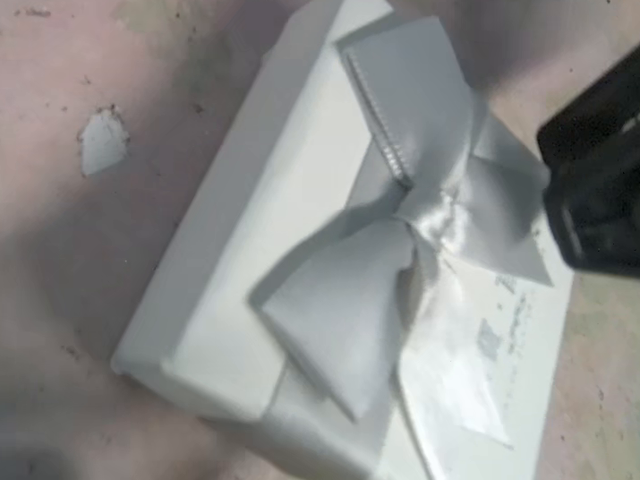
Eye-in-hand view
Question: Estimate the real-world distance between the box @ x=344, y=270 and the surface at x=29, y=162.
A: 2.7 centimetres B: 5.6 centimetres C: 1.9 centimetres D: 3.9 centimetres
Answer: B

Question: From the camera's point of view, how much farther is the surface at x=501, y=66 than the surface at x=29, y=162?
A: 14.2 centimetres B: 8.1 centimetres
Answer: B

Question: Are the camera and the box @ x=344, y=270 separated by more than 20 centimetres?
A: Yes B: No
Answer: B

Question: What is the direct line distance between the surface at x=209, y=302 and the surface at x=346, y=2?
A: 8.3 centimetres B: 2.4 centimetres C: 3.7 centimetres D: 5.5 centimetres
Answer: D

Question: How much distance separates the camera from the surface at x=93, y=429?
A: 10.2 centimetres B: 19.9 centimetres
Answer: A

